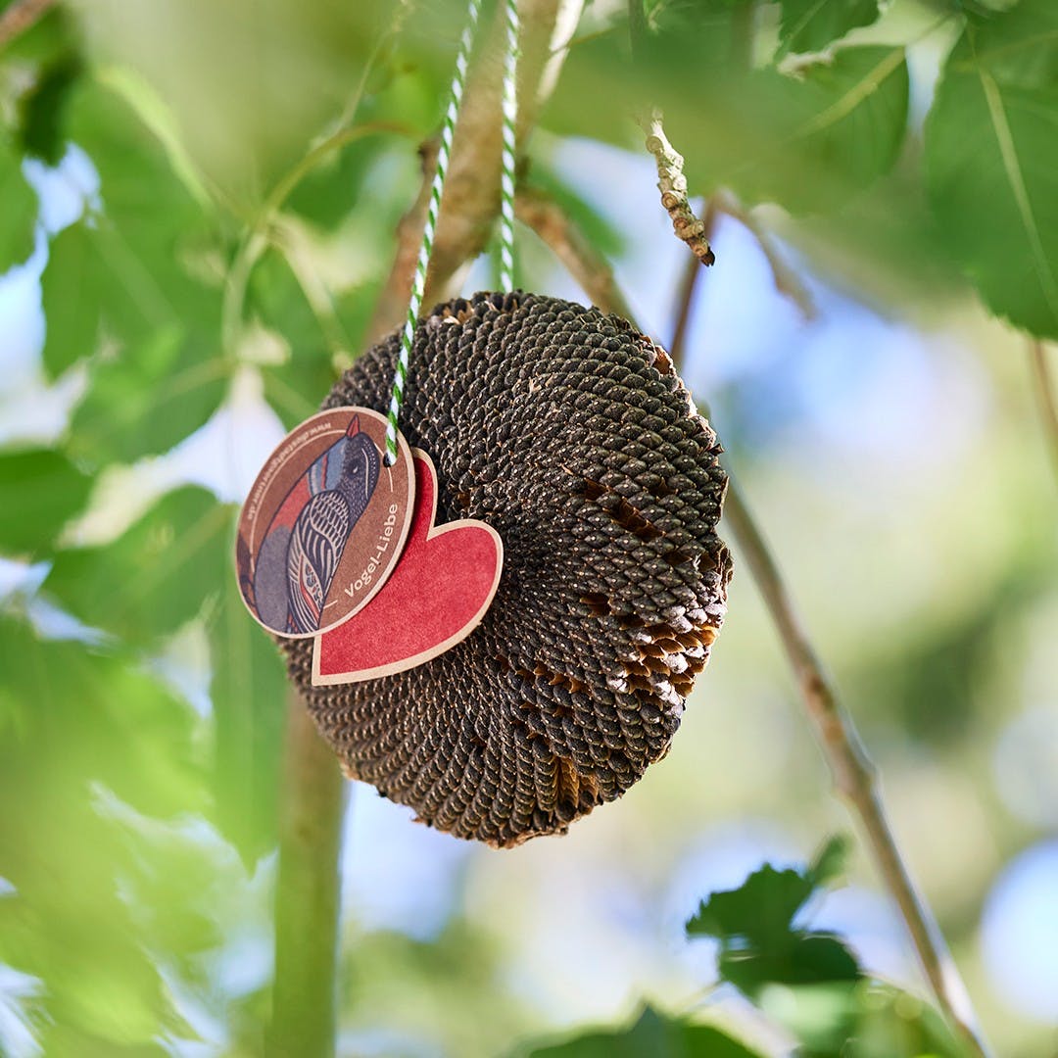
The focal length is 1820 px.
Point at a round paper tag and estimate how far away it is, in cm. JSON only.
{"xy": [324, 521], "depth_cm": 51.7}
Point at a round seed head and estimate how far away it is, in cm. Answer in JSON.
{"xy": [565, 576], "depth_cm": 48.1}
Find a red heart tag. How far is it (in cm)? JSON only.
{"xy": [418, 597], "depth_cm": 49.2}
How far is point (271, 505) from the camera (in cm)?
53.4
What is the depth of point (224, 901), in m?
0.416
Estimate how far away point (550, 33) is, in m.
0.613
